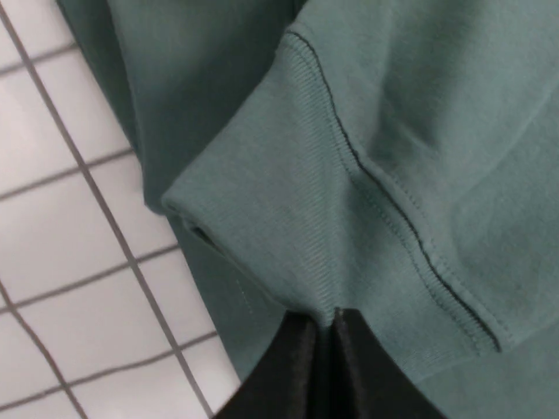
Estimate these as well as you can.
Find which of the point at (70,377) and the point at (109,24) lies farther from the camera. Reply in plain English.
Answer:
the point at (70,377)
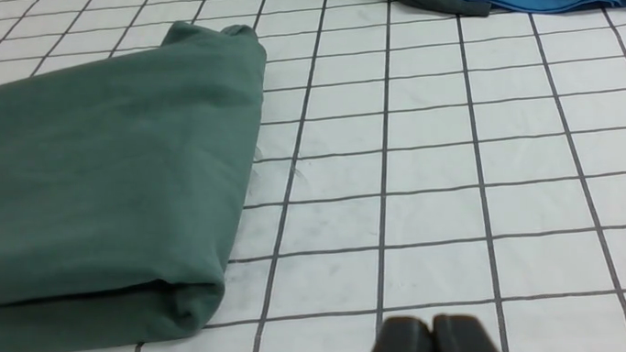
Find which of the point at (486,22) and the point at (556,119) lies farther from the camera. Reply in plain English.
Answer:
the point at (486,22)
